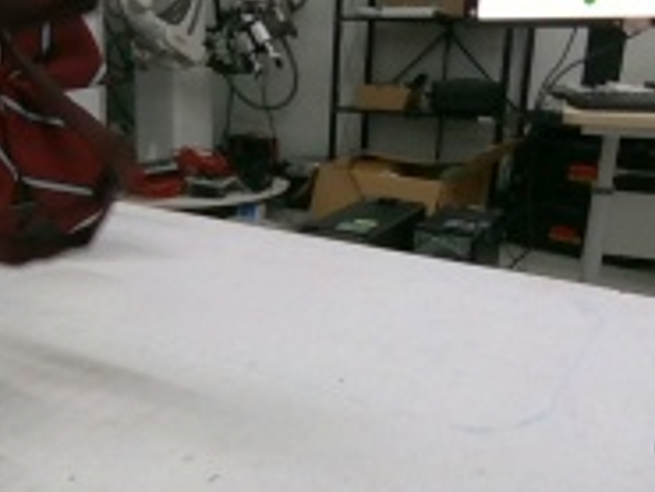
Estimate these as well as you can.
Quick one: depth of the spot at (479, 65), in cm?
336.6 centimetres.

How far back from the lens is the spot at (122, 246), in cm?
49.4 centimetres.

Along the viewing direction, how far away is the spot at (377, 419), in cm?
28.7 centimetres.

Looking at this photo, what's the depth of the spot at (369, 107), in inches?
132.6 inches.

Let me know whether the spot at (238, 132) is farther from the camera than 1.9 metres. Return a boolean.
True

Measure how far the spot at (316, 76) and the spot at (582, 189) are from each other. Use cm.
128.0 centimetres.

